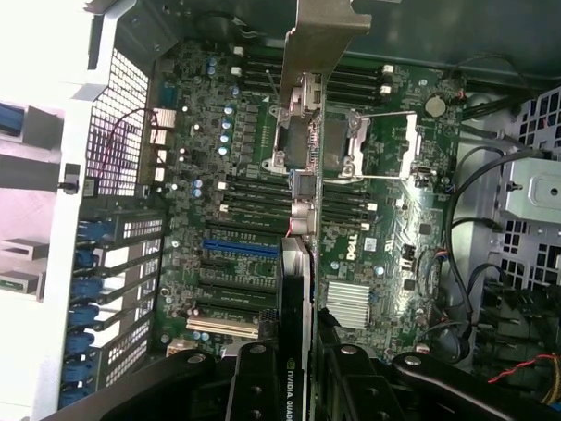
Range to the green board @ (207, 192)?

I'd say 37.7 centimeters.

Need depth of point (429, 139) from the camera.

36.8 centimeters.

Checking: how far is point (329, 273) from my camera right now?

About 37.5 centimeters.

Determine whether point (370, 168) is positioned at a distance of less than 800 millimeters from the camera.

yes

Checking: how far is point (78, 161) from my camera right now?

Close to 22.8 centimeters.

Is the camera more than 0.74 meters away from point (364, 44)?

no

